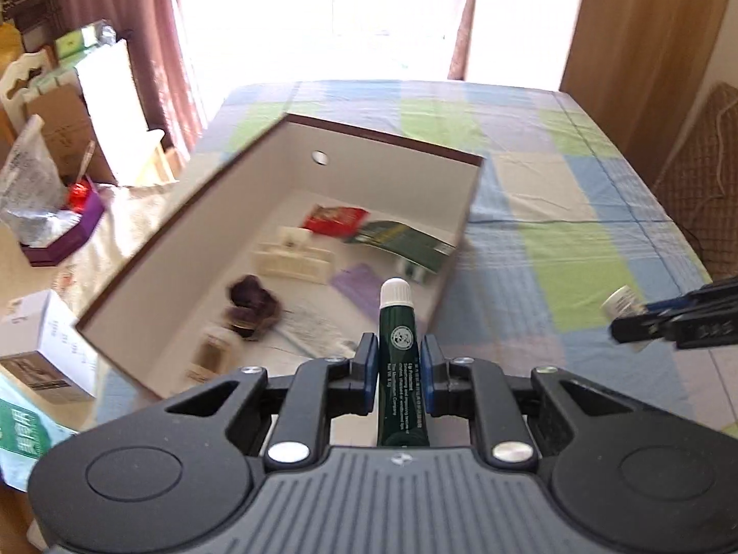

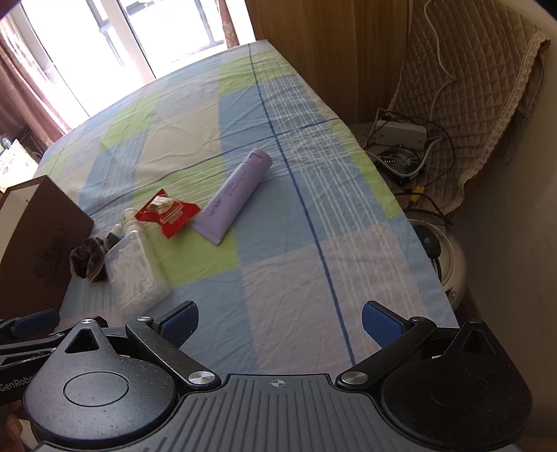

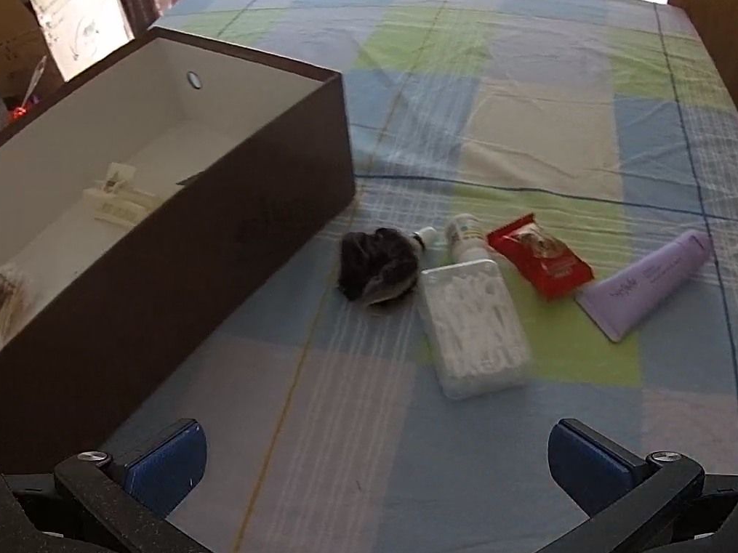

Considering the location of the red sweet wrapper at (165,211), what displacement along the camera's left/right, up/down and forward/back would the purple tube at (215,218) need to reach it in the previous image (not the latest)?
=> 60 mm to the left, 10 mm up, 1 mm forward.
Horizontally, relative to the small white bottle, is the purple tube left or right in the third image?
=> Right.
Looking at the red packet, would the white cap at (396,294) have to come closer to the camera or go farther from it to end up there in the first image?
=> Farther.
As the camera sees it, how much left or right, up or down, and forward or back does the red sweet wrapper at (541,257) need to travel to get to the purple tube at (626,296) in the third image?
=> 61 mm to the right, 27 mm down, 10 mm back.
